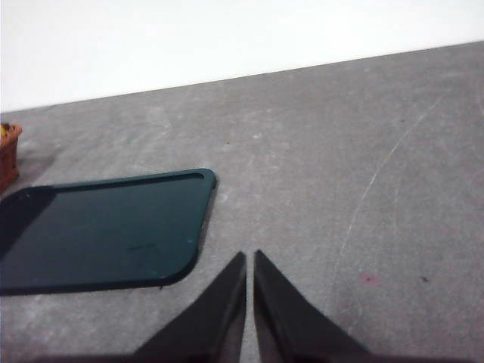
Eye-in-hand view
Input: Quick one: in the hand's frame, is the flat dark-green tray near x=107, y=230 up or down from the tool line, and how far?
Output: 3.9 inches down
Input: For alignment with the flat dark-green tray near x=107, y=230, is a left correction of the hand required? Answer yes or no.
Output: Yes
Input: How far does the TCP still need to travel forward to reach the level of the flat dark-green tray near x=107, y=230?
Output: 7.8 inches
